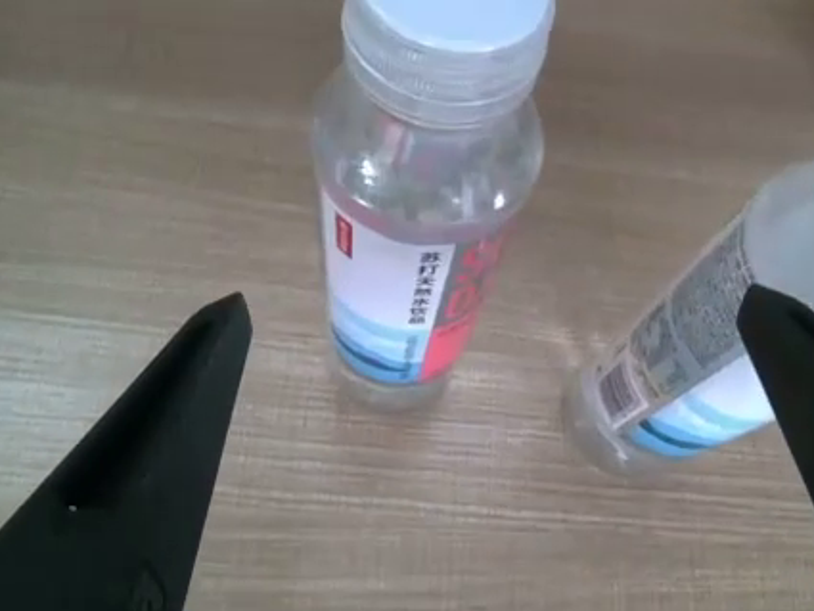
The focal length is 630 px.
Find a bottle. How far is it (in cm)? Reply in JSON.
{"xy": [426, 127], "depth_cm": 13.1}
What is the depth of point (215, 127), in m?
0.34
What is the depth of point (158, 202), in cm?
31.7
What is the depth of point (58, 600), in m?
0.06
